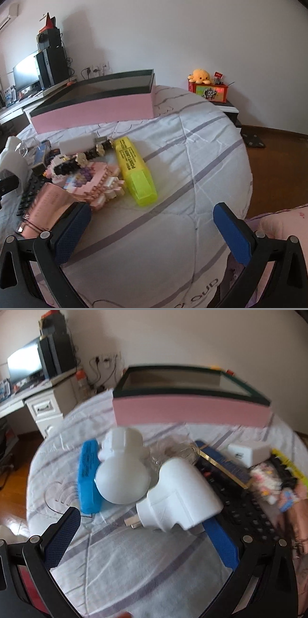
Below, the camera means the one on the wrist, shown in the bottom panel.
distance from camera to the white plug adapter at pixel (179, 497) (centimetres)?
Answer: 9.1 cm
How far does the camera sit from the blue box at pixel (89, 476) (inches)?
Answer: 5.3 in
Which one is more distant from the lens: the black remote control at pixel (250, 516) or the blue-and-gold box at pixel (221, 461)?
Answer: the blue-and-gold box
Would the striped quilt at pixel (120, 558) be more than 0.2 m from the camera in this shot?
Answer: no
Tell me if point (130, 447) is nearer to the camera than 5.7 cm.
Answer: no
